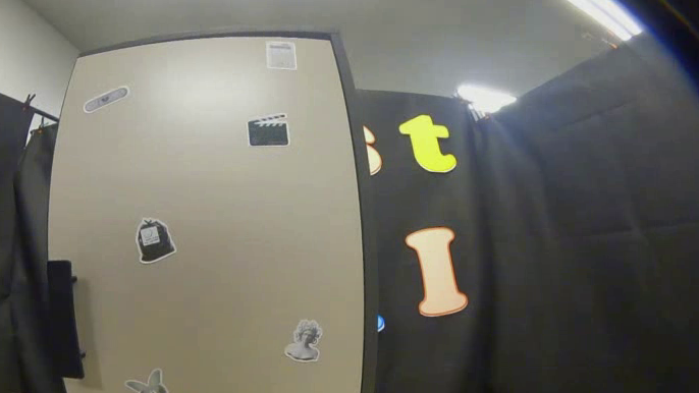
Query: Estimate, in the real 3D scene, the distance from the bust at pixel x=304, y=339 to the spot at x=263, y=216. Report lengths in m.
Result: In the real scene, the bust at pixel x=304, y=339 and the spot at x=263, y=216 are separated by 0.153 metres, point to point.
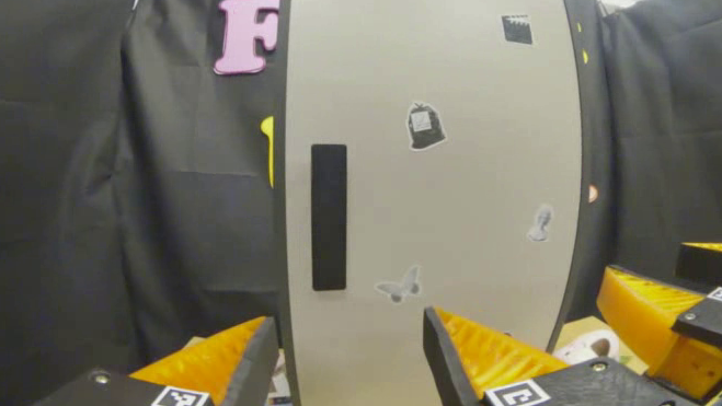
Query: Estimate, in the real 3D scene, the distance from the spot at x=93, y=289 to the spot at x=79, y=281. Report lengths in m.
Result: In the real scene, the spot at x=93, y=289 and the spot at x=79, y=281 are separated by 0.046 metres, point to point.
